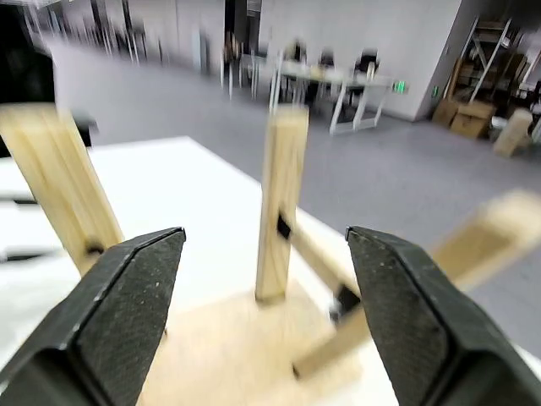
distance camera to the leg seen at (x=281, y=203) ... 244 millimeters
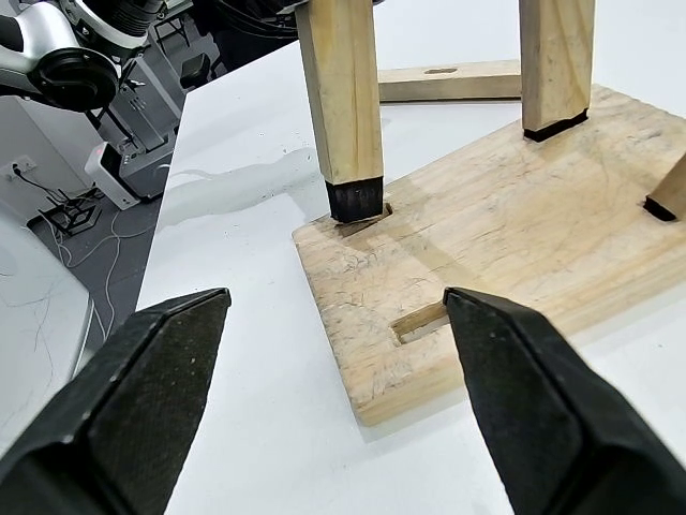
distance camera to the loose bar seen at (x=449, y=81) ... 298 millimeters
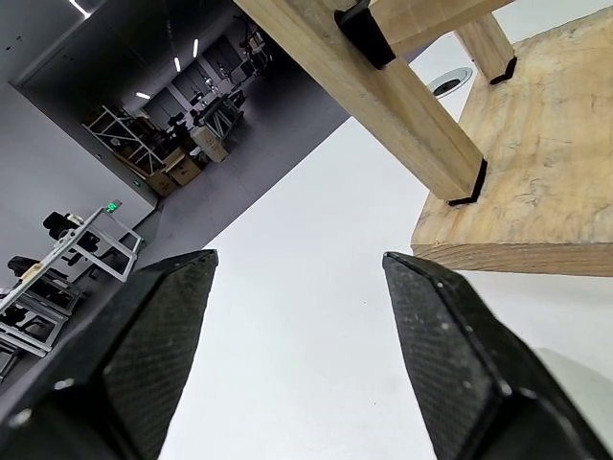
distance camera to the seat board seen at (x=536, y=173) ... 162 millimeters
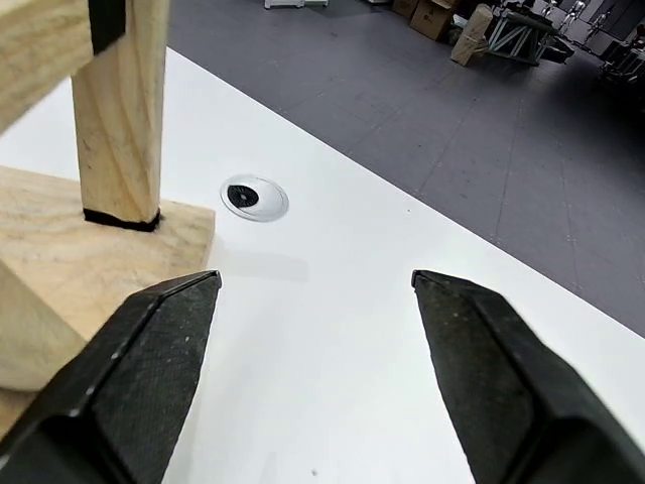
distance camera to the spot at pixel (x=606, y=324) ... 304 millimeters
